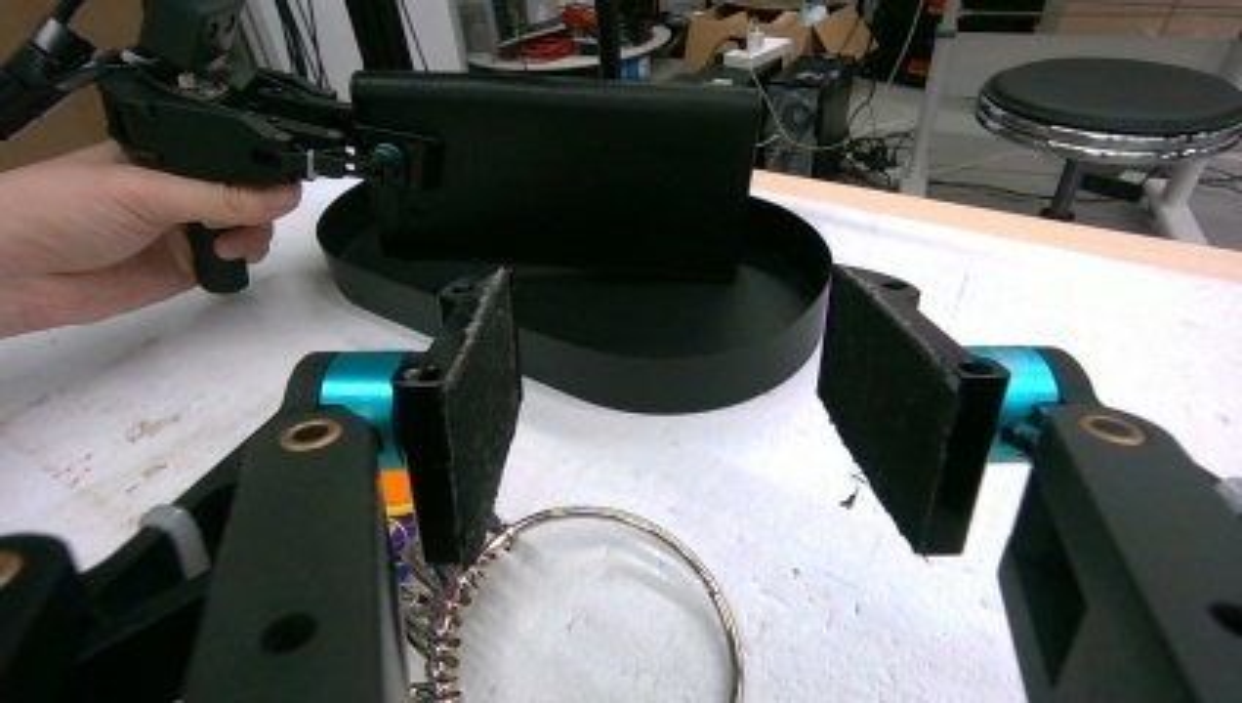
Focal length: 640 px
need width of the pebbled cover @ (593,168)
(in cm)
roughly 9.2 cm

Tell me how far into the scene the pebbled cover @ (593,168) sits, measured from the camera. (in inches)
About 12.1 in from the camera.

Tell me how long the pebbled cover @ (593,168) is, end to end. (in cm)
Roughly 16.0 cm at its longest.

